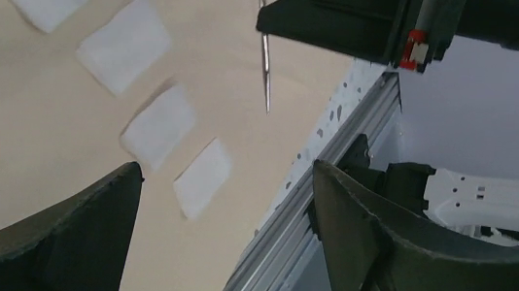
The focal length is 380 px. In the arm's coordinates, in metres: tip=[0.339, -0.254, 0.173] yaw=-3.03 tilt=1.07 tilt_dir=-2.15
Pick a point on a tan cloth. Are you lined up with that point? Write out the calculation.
Tan cloth: pixel (26, 128)
Spot straight below the gripper: (52, 122)
Error right in the image ≈ -0.016 m
Error up in the image ≈ -0.002 m
Image right, in the arm's axes = (cos(yaw), sin(yaw)) = (cos(-3.03), sin(-3.03)) = (-0.994, -0.111)
Image up, in the arm's axes = (-sin(yaw), cos(yaw)) = (0.111, -0.994)
Move = error right * image right + error up * image up = -0.016 * (-0.994, -0.111) + (-0.002) * (0.111, -0.994) = (0.016, 0.004) m
Target = tip + move = (0.339, -0.254) + (0.016, 0.004) = (0.355, -0.250) m
Length of the move = sqrt(0.016^2 + 0.004^2) = 0.016 m
Lined up (within 0.02 m)? 0.016 < 0.02, so yes
